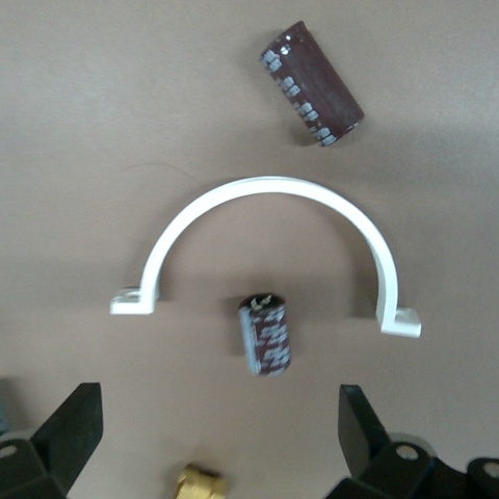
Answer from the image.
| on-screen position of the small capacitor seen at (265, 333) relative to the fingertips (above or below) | above |
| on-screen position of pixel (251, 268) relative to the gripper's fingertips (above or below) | above |
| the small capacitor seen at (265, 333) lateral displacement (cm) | right 2 |
